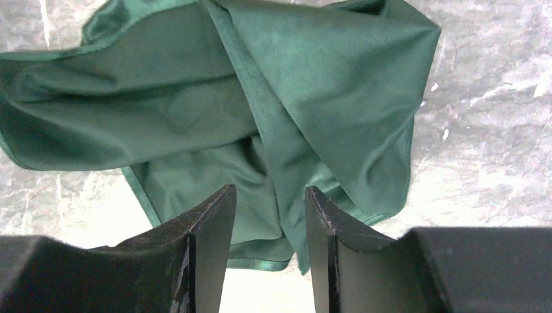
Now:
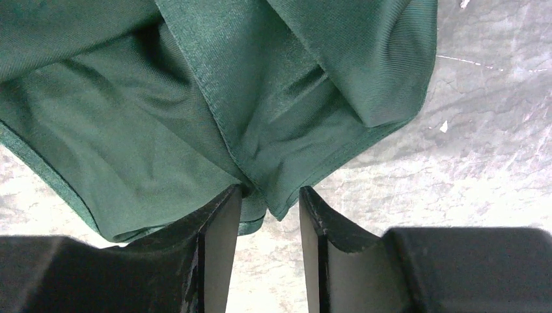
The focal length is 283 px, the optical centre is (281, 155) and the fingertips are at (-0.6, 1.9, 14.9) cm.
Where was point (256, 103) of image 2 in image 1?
[299, 189]
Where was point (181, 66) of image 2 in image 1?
[264, 163]
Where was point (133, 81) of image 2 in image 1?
[232, 166]
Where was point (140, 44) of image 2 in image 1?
[241, 148]
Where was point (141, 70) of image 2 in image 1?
[238, 162]
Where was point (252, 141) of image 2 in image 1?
[295, 214]
